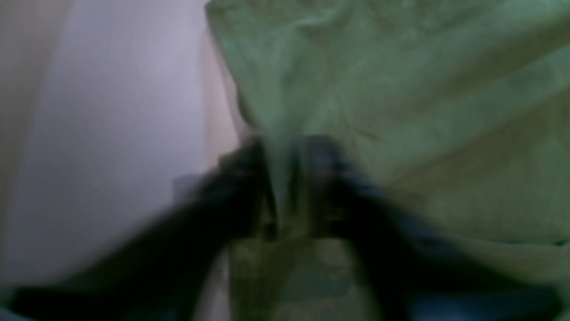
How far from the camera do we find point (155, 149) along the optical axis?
6.12 inches

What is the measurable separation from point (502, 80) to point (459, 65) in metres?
0.024

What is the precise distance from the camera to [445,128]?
125 mm

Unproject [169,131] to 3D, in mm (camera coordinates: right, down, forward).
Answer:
(-76, -20, 153)

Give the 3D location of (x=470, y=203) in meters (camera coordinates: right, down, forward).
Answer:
(0.096, 0.022, 0.127)

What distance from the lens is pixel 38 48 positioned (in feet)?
0.518

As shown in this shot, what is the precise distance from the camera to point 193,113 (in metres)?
0.149

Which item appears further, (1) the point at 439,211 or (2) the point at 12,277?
(2) the point at 12,277

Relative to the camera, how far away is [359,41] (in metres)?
0.124

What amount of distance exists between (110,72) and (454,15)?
20.1 cm

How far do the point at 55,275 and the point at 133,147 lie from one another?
0.399ft

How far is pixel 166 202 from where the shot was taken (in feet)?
0.520

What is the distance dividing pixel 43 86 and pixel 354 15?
20.5cm

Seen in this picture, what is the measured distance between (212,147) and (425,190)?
0.123 meters

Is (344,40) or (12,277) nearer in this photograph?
(344,40)

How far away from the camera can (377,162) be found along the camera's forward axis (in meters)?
0.126

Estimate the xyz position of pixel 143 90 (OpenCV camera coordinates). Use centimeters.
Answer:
(-9.2, -4.6, 15.2)

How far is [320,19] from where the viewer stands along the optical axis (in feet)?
0.402

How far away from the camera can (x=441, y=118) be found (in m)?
0.125
